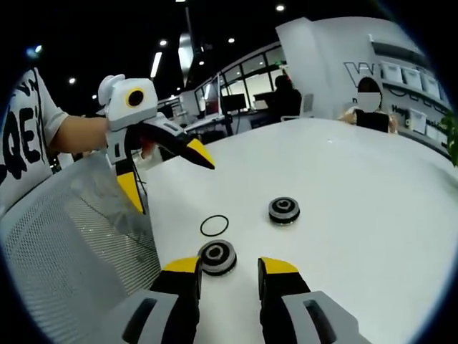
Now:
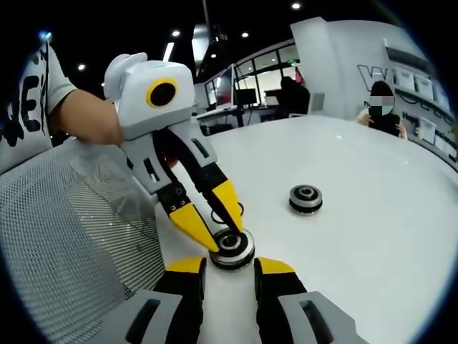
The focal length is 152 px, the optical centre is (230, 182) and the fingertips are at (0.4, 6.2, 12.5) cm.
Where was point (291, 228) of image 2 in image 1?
[270, 238]
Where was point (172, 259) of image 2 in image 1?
[168, 259]
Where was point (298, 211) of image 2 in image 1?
[277, 222]
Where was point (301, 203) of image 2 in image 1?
[278, 216]
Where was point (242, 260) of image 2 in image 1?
[226, 268]
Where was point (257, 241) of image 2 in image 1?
[239, 250]
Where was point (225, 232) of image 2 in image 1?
[211, 244]
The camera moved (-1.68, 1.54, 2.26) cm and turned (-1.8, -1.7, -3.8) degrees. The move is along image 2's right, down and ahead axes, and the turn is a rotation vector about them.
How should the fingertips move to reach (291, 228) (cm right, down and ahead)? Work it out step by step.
In image 1: (270, 238)
Lens distortion: too large to triangulate
Estimated depth ≈ 14.7 cm
Right of the camera ≈ 6.5 cm
Down from the camera ≈ 5.0 cm
From the fingertips = (right, down, depth) - fingertips = (6.5, 5.0, 14.7) - (0.4, 6.2, 12.5) = (6.1, -1.2, 2.2) cm
If I closed now, would that point be between the fingertips? no
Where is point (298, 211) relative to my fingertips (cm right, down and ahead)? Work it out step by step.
In image 1: (277, 222)
Lens distortion: too large to triangulate
Estimated depth ≈ 16.3 cm
Right of the camera ≈ 8.0 cm
Down from the camera ≈ 3.4 cm
From the fingertips = (right, down, depth) - fingertips = (8.0, 3.4, 16.3) - (0.4, 6.2, 12.5) = (7.6, -2.8, 3.8) cm
If I closed now, would that point be between the fingertips? no
